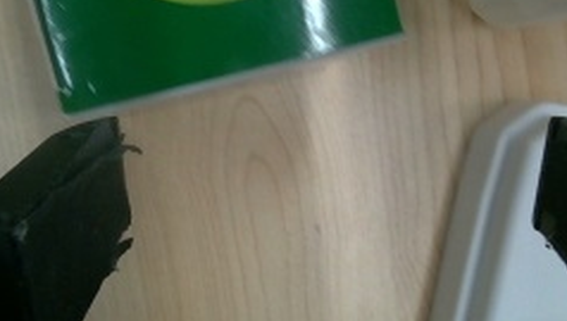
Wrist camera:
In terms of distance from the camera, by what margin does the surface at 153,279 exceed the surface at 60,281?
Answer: 0.11 meters
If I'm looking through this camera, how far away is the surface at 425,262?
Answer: 0.20 meters
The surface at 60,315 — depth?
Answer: 0.07 meters
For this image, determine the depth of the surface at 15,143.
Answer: 0.17 meters
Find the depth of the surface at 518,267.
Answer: 0.20 meters
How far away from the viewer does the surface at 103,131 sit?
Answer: 0.10 meters
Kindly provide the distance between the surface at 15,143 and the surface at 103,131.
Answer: 0.09 meters
